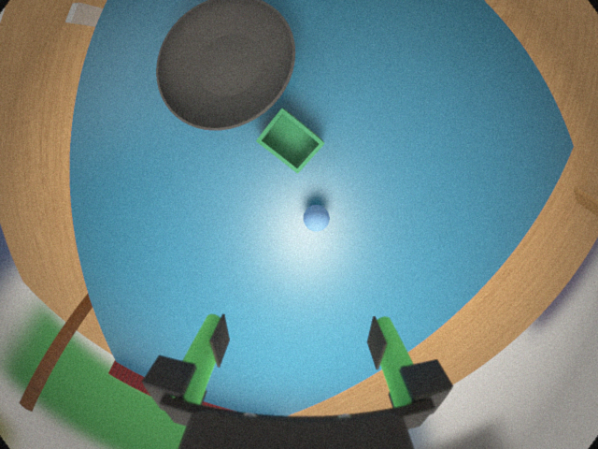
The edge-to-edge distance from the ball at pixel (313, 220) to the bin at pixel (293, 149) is 6.1 cm.
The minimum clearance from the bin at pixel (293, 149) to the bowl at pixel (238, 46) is 1.2 cm.
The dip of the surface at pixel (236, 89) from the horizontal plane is 1 degree.
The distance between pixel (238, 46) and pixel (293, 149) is 18.1 cm.
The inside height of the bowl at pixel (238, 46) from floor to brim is 4.4 cm.
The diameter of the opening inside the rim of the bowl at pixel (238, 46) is 19.0 cm.
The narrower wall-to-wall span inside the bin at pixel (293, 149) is 4.7 cm.
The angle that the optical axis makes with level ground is 61 degrees.
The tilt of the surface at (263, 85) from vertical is 64 degrees.
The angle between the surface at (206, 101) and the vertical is 64 degrees.
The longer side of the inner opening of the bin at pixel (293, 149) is 6.4 cm.
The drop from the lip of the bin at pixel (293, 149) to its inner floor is 3.0 cm.
